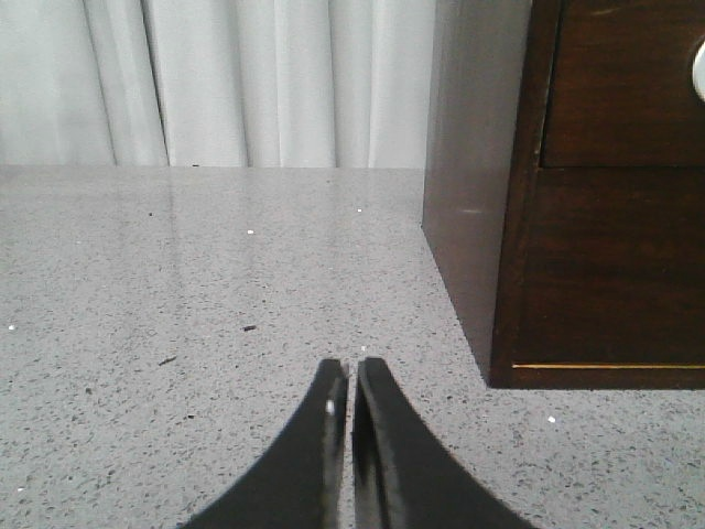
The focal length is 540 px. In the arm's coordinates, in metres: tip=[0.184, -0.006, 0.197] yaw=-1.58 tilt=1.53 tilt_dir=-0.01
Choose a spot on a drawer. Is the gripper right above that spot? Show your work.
Drawer: pixel (625, 105)
Where the gripper would land: below the picture
Error right in the picture ≈ 0.117 m
Error up in the picture ≈ 0.140 m
Picture right, in the arm's axes = (cos(yaw), sin(yaw)) = (cos(-1.58), sin(-1.58)) = (-0.009, -1.000)
Picture up, in the arm's axes = (-sin(yaw), cos(yaw)) = (1.000, -0.009)
Move = error right * picture right + error up * picture up = 0.117 * (-0.009, -1.000) + 0.140 * (1.000, -0.009) = (0.139, -0.118) m
Goal = tip + move = (0.184, -0.006) + (0.139, -0.118) = (0.323, -0.124) m
Distance to move = sqrt(0.139^2 + (-0.118)^2) = 0.182 m
Lined up (within 0.02 m)? 0.182 >= 0.02, so no
